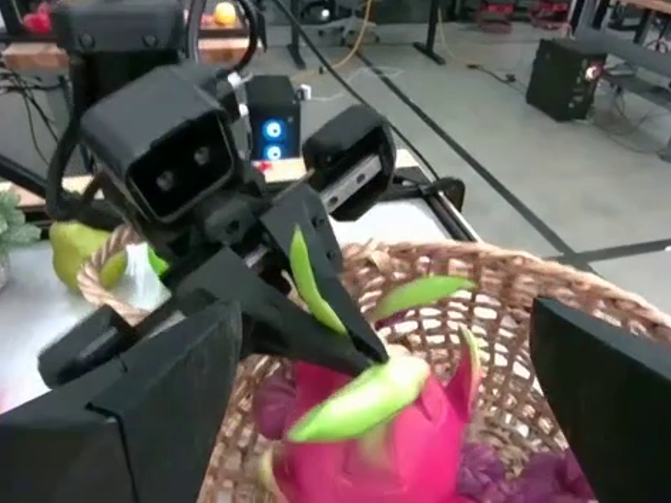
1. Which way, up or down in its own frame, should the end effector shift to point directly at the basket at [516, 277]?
Down
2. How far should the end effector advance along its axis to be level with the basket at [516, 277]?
16.4 cm
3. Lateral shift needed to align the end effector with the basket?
Right 9.1 cm
